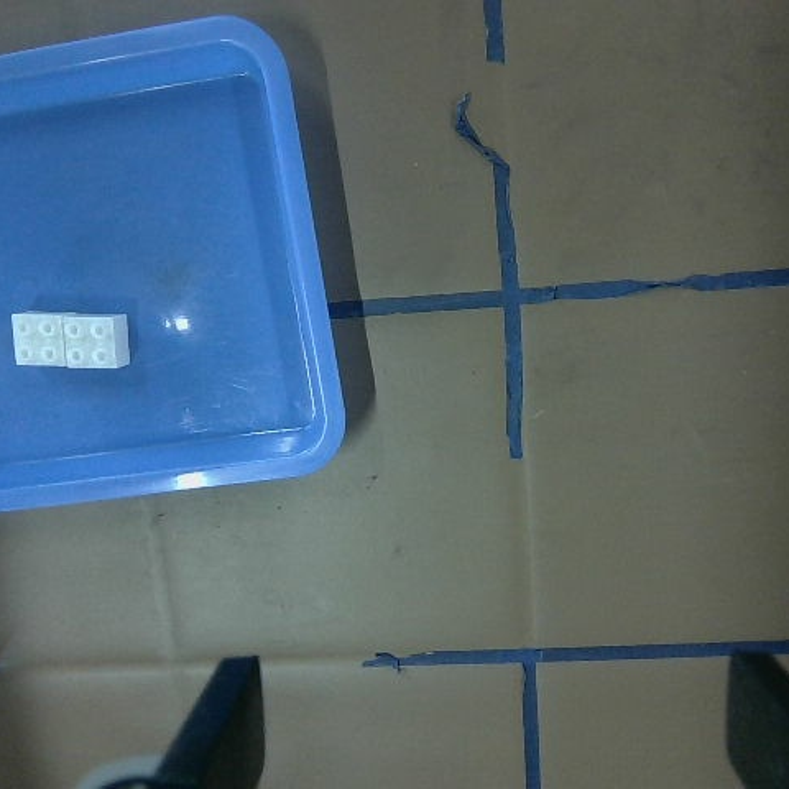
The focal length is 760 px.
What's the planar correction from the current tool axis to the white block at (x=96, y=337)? 22.2 cm to the left; 6.4 cm up
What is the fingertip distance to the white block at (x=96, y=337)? Around 39.2 cm
